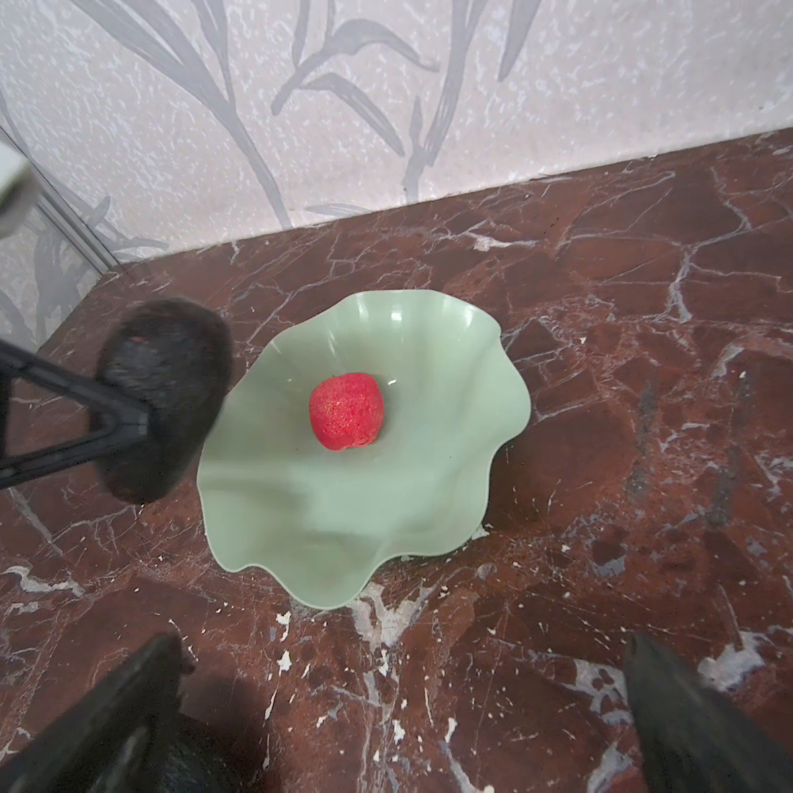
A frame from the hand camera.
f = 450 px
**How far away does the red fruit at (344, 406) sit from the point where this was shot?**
Maybe 32.0 cm.

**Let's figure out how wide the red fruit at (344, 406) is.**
The red fruit at (344, 406): about 5.5 cm.

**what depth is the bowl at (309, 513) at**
About 32.7 cm.

